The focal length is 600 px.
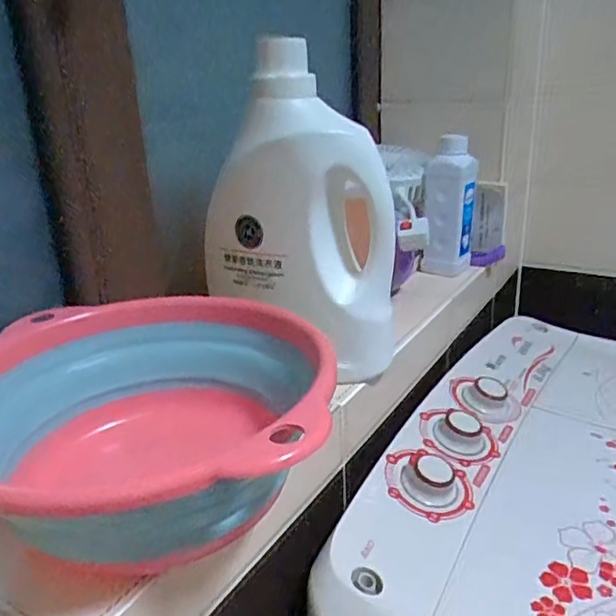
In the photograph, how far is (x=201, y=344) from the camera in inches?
21.04

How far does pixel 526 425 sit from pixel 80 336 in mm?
504

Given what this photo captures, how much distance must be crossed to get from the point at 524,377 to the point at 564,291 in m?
0.399

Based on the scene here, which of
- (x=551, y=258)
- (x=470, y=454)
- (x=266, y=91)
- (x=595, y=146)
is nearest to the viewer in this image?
(x=266, y=91)

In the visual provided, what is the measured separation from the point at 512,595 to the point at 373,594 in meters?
0.116

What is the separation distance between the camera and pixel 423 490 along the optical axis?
1.927 feet

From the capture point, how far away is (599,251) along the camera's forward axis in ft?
3.605

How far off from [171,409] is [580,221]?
2.678ft

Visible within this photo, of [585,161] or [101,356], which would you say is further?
[585,161]

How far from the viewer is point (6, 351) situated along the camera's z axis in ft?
1.531

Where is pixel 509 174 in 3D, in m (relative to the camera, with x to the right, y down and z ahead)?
(0.298, -0.197, 0.884)

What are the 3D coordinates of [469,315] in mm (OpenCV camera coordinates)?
(247, 12, 918)

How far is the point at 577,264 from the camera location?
1086 mm

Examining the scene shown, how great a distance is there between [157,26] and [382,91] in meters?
0.576

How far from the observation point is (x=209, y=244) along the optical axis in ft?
1.976

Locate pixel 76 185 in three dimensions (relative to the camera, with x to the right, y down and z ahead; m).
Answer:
(-0.207, -0.110, 0.535)

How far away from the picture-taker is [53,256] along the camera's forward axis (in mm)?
528

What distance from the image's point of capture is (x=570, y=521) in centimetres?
56.4

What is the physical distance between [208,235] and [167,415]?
0.188 metres

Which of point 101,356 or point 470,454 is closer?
point 101,356

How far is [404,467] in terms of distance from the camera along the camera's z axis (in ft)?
1.989

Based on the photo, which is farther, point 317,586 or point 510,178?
point 510,178

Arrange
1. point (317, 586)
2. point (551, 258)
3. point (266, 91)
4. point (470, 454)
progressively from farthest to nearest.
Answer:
1. point (551, 258)
2. point (470, 454)
3. point (266, 91)
4. point (317, 586)
